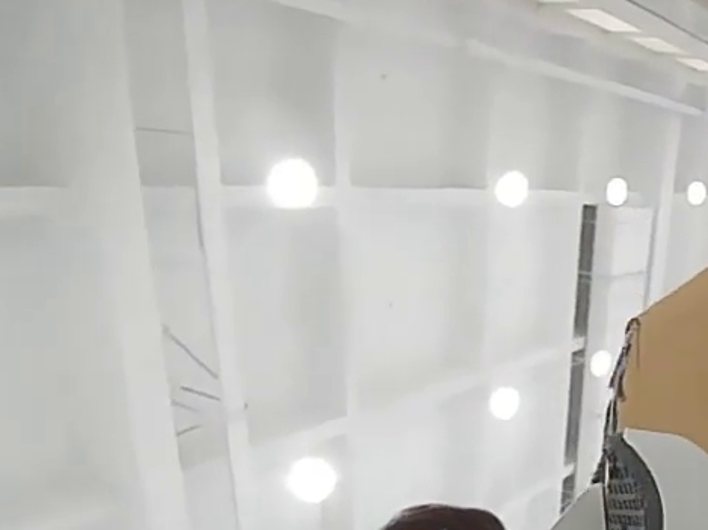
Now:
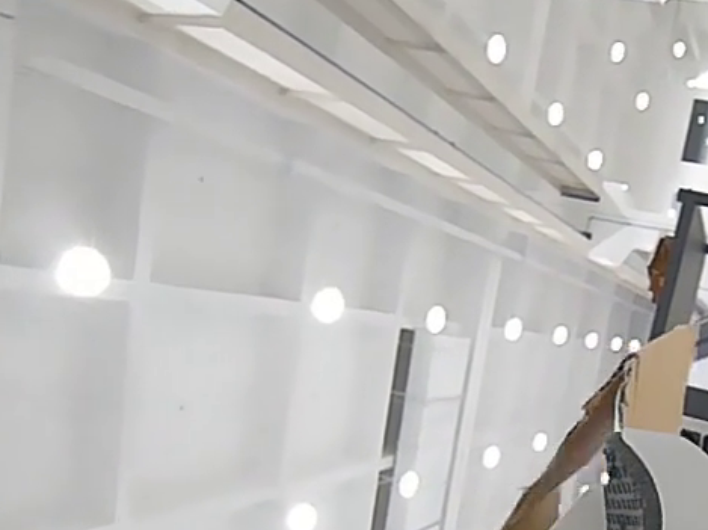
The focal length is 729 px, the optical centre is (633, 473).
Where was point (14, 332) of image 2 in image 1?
[250, 243]
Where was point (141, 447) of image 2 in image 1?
[366, 340]
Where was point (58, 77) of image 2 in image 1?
out of view
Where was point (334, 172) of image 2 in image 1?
[504, 51]
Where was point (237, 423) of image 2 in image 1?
[444, 312]
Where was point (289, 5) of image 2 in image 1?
out of view
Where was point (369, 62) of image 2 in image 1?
out of view
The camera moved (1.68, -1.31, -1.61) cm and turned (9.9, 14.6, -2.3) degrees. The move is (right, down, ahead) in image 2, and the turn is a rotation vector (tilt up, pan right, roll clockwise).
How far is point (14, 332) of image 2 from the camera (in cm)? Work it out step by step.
In image 1: (250, 243)
Lens distortion: too large to triangulate
Estimated depth: about 301.4 cm
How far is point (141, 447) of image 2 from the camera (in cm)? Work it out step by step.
In image 1: (366, 340)
Lens distortion: small
Corrected for the turn = (366, 340) rotated by (-9.9, -14.6, 2.3) degrees = (140, 443)
Disparity in y = 443 - 447 = -4 px, too small to triangulate
Estimated depth: about 358.9 cm
